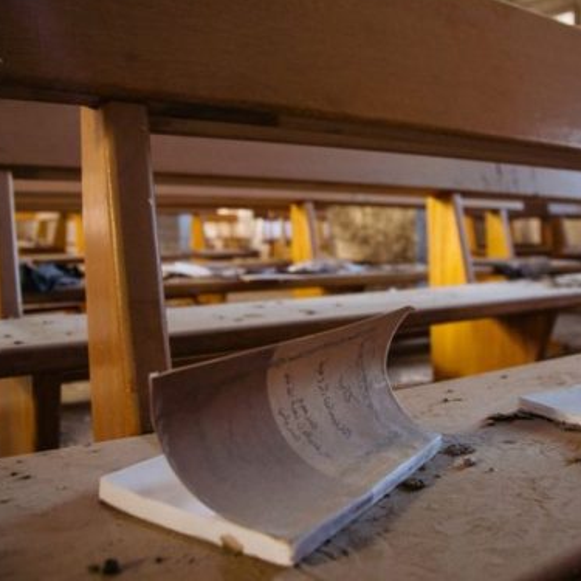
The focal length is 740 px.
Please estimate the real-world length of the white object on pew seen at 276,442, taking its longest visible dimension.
about 0.19 metres

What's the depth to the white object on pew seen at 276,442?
about 0.48 metres

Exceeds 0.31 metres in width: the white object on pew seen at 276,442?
no

